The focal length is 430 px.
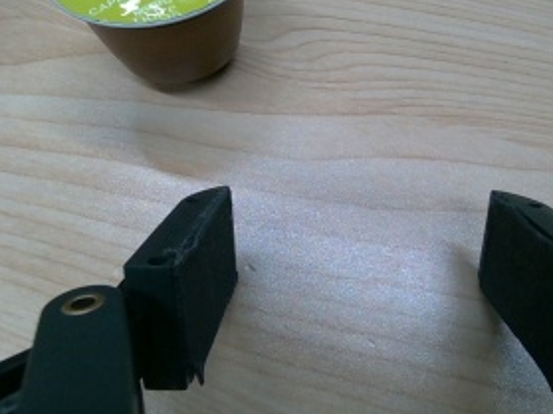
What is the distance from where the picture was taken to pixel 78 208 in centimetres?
12.2

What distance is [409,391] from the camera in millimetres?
92

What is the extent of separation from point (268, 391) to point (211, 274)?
0.114 feet

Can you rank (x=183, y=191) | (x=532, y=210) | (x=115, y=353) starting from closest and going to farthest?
(x=115, y=353)
(x=532, y=210)
(x=183, y=191)

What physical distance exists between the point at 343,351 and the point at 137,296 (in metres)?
0.053

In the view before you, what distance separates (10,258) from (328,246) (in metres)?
0.080

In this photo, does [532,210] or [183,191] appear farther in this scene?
[183,191]

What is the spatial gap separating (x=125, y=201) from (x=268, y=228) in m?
0.040

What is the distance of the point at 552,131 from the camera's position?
121 mm

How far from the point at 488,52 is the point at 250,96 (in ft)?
0.267

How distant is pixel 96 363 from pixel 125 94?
10.8 centimetres

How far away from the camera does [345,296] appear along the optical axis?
4.07 inches

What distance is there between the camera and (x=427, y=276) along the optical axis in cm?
10.4

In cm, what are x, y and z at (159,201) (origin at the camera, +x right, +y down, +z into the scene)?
(-3.1, -0.2, 12.1)

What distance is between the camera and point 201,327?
71 millimetres

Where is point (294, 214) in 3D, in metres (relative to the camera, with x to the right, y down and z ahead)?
(0.005, 0.002, 0.115)

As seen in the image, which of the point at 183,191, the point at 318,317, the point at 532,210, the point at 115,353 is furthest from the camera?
the point at 183,191

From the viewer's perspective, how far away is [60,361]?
0.167 ft

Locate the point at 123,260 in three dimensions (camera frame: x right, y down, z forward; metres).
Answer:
(-0.038, 0.013, 0.113)

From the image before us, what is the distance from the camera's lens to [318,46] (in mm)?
145

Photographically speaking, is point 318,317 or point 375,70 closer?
point 318,317

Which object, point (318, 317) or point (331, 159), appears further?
point (331, 159)

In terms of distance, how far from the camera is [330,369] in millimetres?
96
